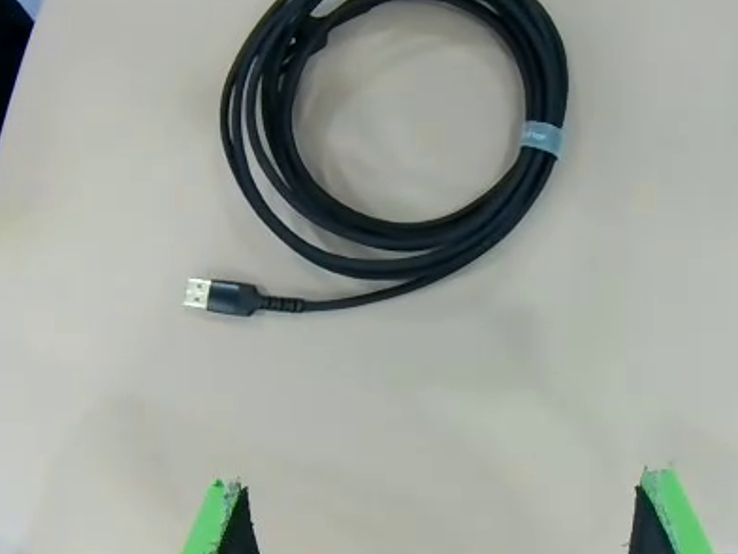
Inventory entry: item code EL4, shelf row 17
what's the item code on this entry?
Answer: Item code EL4
Of the surface at (x=708, y=6) and the surface at (x=236, y=364), which lies nearer to the camera?
Answer: surface at (x=708, y=6)
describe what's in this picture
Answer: A black cable with a USB plug lies coiled and strapped on a pale surface, with two green-and-black gripper tips at the bottom edge.
What is the direct line distance between the surface at (x=236, y=364) and the coil at (x=400, y=115), in millimeters? Leave out the unit.
Answer: 132
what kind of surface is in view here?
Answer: A plain, light beige surface.
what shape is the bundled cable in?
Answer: It's wound into a round loop.
How far off is the coil at (x=400, y=115) from whoever took this picture, in millimeters? Leave out the unit.
Answer: 288
Determine whether the surface at (x=125, y=80) or the surface at (x=622, y=366) is closer to the camera.
Answer: surface at (x=622, y=366)
